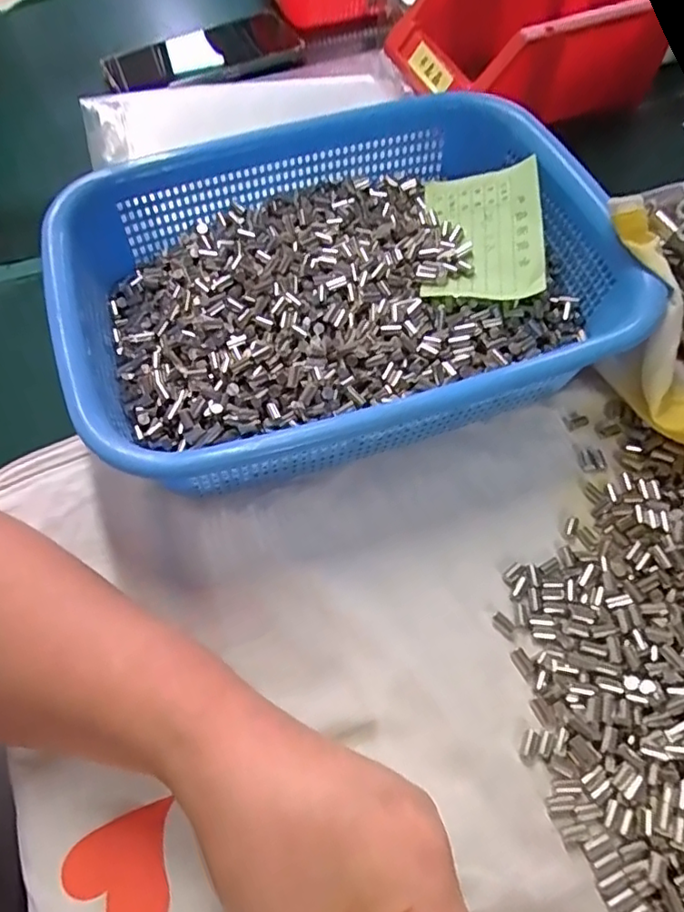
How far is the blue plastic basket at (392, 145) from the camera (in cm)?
32.6
